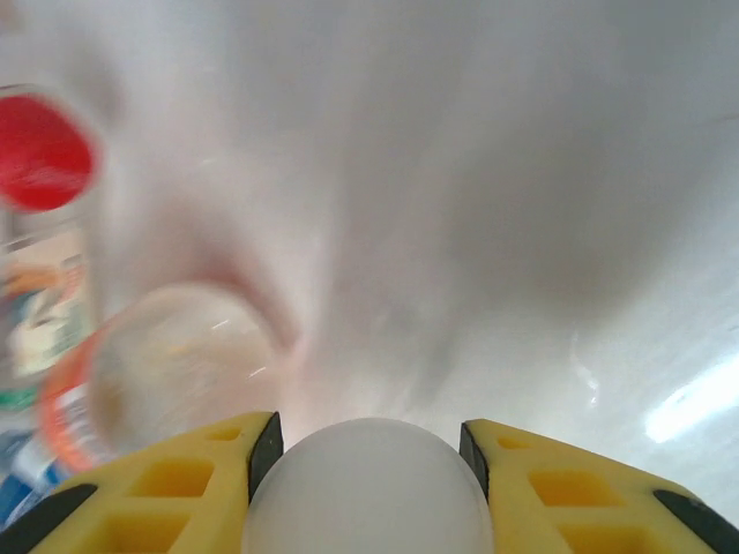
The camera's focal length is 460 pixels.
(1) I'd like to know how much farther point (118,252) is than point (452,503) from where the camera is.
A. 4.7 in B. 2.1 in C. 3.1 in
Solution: A
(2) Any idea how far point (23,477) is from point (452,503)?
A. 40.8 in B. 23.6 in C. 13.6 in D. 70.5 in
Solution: C
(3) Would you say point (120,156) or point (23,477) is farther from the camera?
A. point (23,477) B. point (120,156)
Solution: A
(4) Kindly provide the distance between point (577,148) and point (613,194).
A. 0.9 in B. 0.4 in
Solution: B
